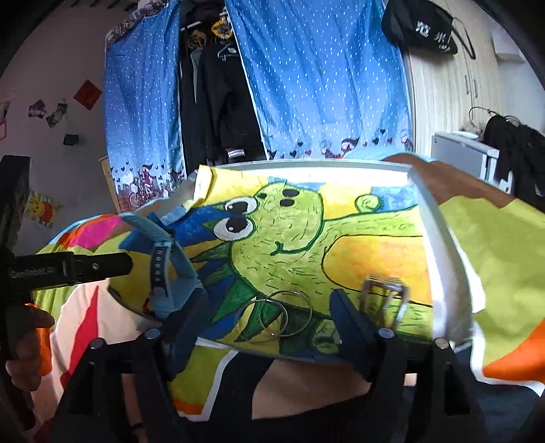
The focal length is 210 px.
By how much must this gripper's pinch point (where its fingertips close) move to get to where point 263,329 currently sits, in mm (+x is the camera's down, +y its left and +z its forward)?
(38, 6, 28)

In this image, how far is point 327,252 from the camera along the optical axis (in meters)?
0.201

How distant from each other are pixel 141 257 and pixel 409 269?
296mm

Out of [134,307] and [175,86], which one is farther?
[175,86]

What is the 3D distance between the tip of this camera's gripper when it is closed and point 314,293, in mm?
59

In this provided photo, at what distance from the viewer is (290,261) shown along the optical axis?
202mm

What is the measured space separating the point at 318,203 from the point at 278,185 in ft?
0.232

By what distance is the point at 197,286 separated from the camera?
0.184 m

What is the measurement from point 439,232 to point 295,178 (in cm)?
20.8

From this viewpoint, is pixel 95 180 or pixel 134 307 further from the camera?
pixel 95 180

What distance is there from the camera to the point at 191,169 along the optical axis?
947 millimetres

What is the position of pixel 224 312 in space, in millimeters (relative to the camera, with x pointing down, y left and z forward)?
(67, 40, 175)

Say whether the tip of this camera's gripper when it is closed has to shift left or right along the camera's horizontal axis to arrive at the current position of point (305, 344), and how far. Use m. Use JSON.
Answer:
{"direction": "right", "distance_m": 0.026}

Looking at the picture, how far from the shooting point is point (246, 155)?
3.301 ft

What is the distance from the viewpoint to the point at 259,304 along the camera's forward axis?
17.6 cm

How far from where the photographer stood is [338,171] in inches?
10.65

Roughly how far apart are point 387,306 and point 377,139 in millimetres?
730

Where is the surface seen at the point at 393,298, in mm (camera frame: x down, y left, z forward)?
(51, -104, 148)

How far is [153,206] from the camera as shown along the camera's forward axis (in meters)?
0.388

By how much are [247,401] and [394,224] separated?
0.750 ft

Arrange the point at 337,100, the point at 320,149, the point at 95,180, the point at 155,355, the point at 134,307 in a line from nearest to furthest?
the point at 155,355
the point at 134,307
the point at 337,100
the point at 320,149
the point at 95,180

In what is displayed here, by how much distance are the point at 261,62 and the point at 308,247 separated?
82.1cm

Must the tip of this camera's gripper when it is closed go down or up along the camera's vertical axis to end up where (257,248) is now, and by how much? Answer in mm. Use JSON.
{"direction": "up", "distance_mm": 24}

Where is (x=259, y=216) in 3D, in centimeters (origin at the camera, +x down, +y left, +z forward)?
(-2.6, 1.2, 26.0)

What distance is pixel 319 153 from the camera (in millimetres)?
793

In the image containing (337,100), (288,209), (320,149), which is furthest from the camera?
(320,149)
